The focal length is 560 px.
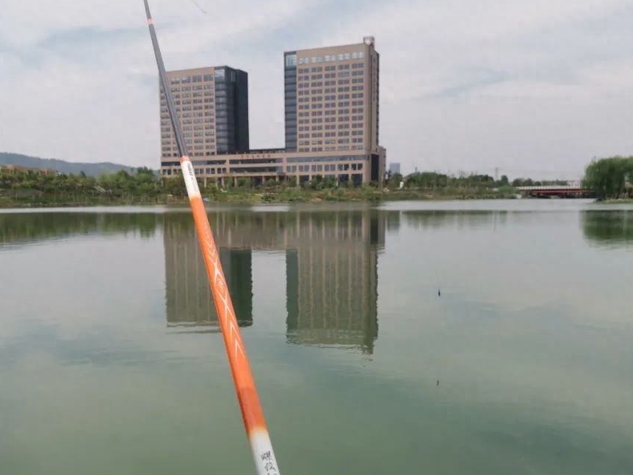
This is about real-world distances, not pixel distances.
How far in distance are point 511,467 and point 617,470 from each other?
3.61ft

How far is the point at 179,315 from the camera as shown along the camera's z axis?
12.9 metres

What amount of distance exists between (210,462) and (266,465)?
14.1 ft

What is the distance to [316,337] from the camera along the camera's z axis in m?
10.9

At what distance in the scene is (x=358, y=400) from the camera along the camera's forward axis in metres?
7.60

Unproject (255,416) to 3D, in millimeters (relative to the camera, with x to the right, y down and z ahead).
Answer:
(-245, 726, 2208)

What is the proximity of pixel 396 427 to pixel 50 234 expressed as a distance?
109ft

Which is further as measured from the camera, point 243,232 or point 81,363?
point 243,232

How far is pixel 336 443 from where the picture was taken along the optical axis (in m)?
6.36

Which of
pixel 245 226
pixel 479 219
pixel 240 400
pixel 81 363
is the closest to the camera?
pixel 240 400

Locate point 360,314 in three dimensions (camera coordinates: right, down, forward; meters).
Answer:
(1.01, 1.78, 12.73)

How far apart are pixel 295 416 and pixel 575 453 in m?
3.28

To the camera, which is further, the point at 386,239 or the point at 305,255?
the point at 386,239

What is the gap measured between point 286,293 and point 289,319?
3.07 meters

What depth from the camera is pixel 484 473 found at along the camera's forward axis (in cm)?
572

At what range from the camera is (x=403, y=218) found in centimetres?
4808

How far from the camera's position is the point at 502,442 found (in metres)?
6.41

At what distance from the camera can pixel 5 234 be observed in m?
34.2

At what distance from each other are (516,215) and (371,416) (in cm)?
5029

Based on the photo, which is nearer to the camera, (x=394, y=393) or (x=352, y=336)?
(x=394, y=393)

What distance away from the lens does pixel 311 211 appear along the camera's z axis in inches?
2374

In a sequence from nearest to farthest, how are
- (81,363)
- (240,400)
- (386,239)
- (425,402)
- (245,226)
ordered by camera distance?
(240,400)
(425,402)
(81,363)
(386,239)
(245,226)

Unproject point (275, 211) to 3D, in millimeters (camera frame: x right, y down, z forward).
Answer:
(-4666, -2962, 63503)
